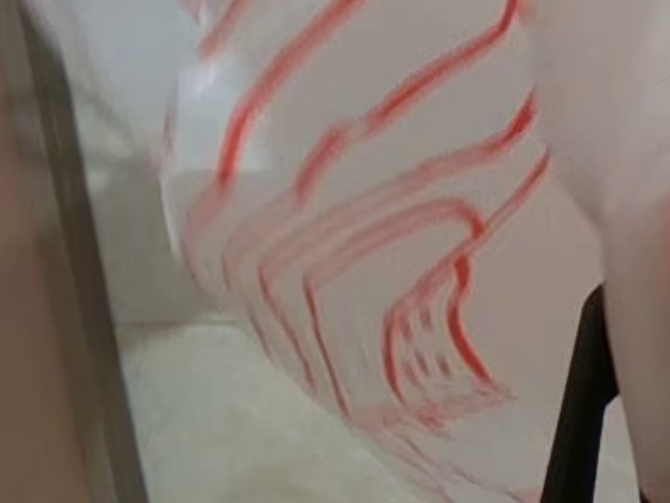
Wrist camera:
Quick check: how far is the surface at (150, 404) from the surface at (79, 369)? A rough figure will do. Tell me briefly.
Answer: About 6 cm apart.
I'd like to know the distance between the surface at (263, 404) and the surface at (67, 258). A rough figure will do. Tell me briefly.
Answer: Estimated: 13 cm.
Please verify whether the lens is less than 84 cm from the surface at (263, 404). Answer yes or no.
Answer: yes
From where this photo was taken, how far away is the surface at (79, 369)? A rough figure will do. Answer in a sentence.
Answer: That's 63 cm.
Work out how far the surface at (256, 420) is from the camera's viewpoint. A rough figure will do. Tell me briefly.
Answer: About 66 cm.
